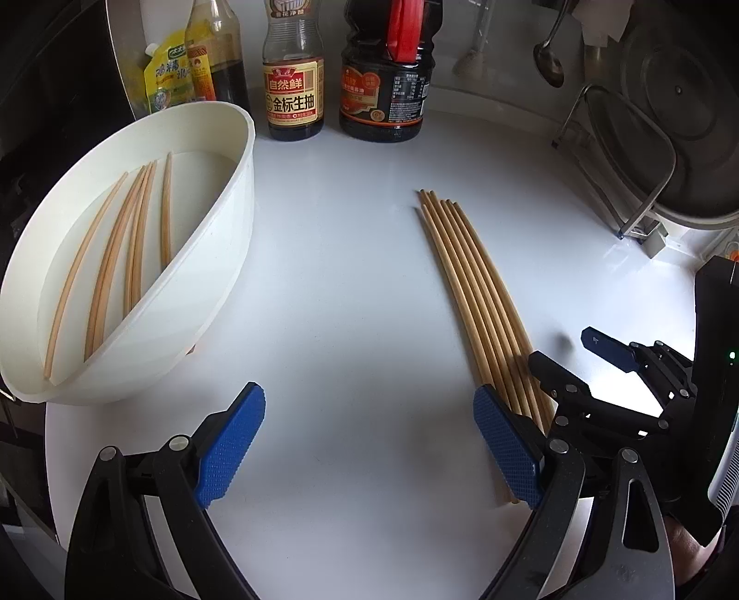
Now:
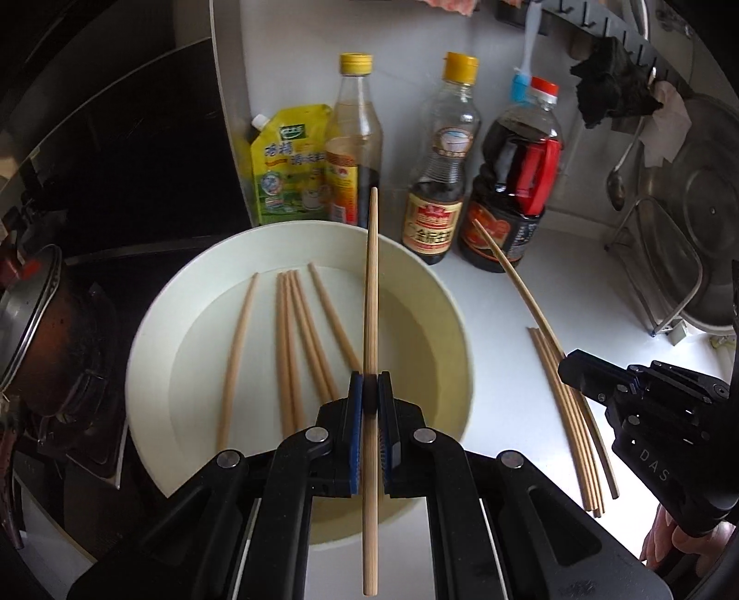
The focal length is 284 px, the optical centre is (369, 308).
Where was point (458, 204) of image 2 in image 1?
[312, 63]
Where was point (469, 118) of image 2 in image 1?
out of view
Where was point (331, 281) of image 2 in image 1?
[180, 163]
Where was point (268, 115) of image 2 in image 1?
[158, 42]
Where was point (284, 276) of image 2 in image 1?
[142, 170]
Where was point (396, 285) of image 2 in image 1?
[232, 148]
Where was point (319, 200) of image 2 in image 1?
hidden
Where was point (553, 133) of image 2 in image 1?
out of view
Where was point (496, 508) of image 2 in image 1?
on the gripper
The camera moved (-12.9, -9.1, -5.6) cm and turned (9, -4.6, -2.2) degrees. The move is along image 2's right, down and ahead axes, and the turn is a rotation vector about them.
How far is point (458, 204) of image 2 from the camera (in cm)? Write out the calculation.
Same point in image 1: (312, 63)
Lens distortion: too large to triangulate
Estimated depth: about 29.2 cm
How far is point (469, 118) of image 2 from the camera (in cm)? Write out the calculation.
Same point in image 1: out of view, so can't triangulate
Estimated depth: about 21.3 cm
